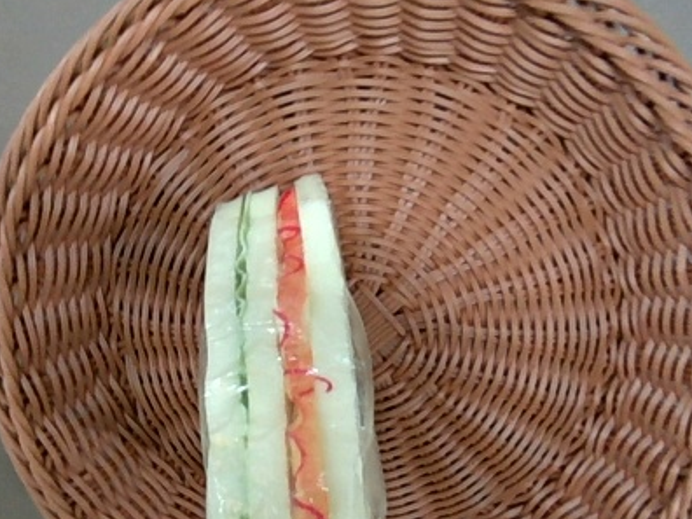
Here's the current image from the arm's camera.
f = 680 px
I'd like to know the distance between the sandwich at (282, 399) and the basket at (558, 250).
About 5.3 inches apart.
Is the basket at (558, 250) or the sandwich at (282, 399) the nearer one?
The sandwich.
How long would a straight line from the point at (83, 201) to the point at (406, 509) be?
Close to 7.6 inches.
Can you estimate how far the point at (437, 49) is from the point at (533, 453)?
It comes to 6.8 inches.
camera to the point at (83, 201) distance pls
About 10.6 inches.
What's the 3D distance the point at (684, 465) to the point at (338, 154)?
About 7.0 inches.
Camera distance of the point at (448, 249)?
That's 11.1 inches.
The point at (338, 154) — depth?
I'd estimate 10.9 inches.
